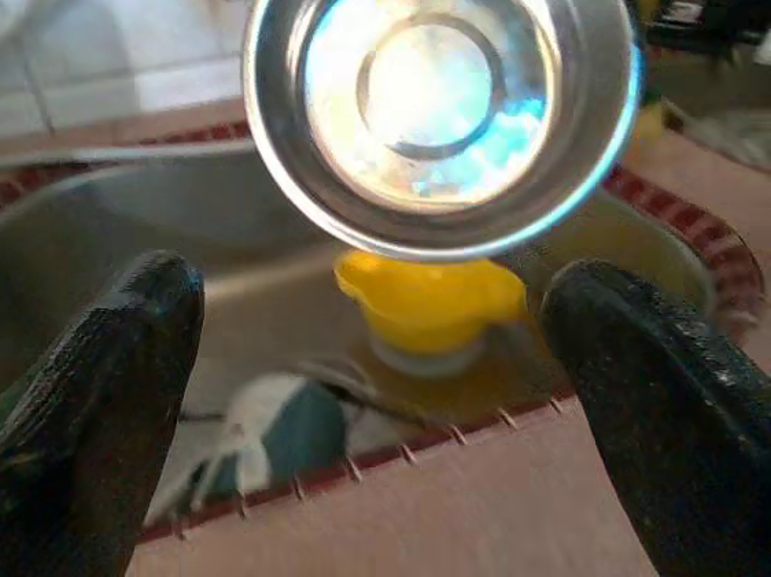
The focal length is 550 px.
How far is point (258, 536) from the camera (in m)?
0.171
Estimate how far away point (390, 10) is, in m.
0.223
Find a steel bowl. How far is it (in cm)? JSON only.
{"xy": [443, 97], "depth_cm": 22.7}
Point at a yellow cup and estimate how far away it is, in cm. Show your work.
Pixel: (424, 309)
Opposite edges: (355, 300), (526, 312)
Span in pixels = sqrt((526 - 355)^2 + (312 - 300)^2) = 171 px
Physical span: about 12.5 cm
Depth = focal length * physical span / span in pixels = 550 * 12.5 / 171 = 40.2 cm
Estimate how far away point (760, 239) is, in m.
0.271
